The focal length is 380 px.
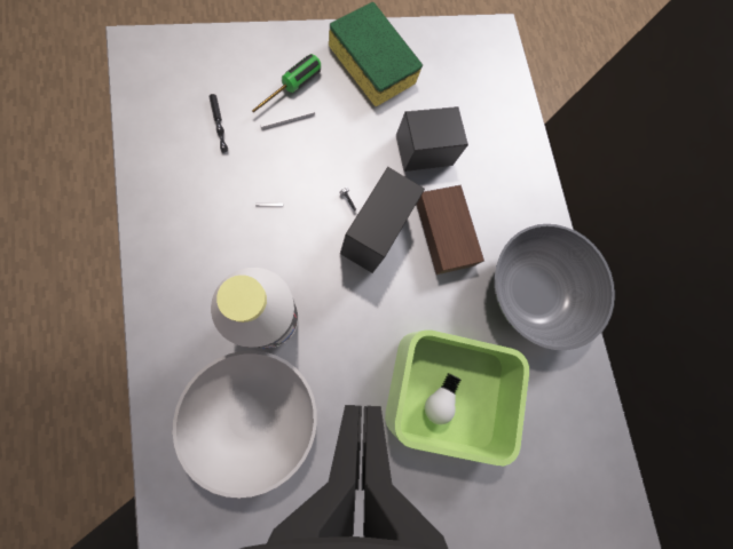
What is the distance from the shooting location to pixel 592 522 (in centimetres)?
41.2

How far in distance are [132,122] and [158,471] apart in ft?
1.210

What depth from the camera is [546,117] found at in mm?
1308

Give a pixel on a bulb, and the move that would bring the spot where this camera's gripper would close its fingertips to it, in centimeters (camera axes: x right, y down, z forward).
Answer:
(442, 402), offset (7.8, 8.0, 26.4)

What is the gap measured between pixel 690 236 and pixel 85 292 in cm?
130.4

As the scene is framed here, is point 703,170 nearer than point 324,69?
No

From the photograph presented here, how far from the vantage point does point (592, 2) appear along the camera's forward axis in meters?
1.438

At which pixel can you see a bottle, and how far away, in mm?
(250, 304), 248 mm

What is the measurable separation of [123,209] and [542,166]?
497mm

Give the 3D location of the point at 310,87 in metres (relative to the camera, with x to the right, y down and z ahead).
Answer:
(-0.068, -0.228, 0.468)

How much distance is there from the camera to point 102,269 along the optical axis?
1.016 metres

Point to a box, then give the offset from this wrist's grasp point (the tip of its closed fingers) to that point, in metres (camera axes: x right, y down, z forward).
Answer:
(380,220), offset (0.015, -0.100, 0.247)

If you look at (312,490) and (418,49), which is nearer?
(312,490)

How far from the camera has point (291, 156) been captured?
0.447 meters

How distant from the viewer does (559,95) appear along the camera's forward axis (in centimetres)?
133.3

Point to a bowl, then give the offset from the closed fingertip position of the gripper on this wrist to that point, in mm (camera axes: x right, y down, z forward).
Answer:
(244, 423), offset (-120, 100, 261)

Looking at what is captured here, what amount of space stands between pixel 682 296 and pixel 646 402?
22.5cm

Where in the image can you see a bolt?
[346,195]

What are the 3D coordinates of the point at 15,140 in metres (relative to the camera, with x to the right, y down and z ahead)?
(-0.962, -0.369, 1.050)

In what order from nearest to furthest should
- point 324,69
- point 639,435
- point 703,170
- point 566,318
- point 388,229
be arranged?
point 388,229 → point 566,318 → point 324,69 → point 703,170 → point 639,435

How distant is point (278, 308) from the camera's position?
282 millimetres

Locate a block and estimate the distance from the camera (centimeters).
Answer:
(449, 229), 42.7 centimeters

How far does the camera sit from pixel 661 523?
0.725m
